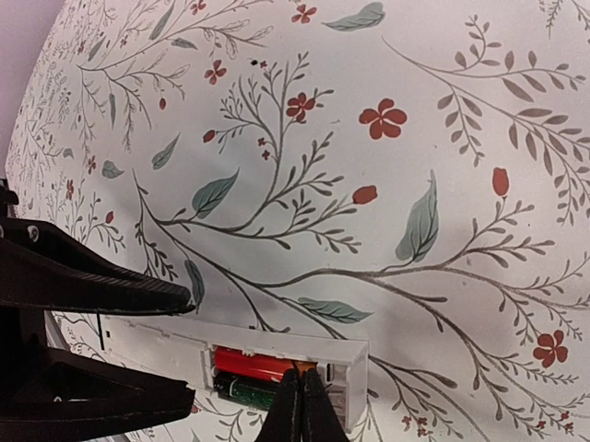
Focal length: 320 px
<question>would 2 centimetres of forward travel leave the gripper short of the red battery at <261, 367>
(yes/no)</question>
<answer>No</answer>
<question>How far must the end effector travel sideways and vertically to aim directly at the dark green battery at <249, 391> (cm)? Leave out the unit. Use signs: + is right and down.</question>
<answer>(-1.9, 1.5)</answer>
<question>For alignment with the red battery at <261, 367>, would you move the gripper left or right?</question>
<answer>left</answer>
